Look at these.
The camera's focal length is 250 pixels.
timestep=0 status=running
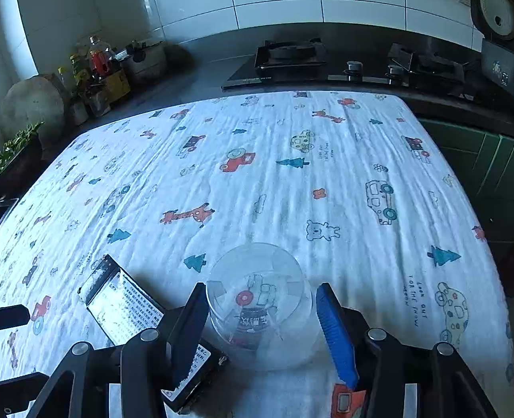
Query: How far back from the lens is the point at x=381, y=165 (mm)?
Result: 224
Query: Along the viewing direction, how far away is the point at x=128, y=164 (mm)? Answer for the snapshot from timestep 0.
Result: 314
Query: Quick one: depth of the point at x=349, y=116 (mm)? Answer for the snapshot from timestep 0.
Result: 308
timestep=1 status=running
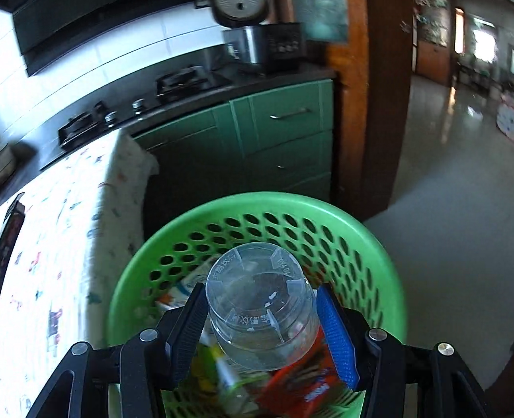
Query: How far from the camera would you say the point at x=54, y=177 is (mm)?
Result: 452
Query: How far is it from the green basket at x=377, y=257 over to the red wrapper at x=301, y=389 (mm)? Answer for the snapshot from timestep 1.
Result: 137
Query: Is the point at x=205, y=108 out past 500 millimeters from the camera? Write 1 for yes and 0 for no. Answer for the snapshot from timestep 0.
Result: 0
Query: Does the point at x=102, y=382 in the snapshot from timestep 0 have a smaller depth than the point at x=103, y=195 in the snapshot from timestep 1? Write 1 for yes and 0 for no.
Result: 1
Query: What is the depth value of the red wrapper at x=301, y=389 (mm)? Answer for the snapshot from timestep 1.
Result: 169
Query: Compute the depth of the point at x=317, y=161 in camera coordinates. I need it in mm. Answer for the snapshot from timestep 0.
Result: 241
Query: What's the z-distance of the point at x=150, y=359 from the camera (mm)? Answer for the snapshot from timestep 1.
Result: 60
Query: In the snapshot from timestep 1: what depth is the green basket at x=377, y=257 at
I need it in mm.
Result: 198
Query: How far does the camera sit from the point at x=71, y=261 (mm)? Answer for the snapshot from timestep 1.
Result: 230
